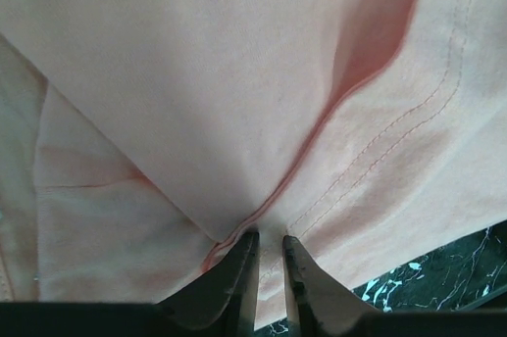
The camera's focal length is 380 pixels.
Relative to the cloth seen at (372, 109), is the camera's pointing error a rightward one? no
To retreat from the cloth seen at (372, 109), should a gripper at the image's centre head left or right in the picture? left
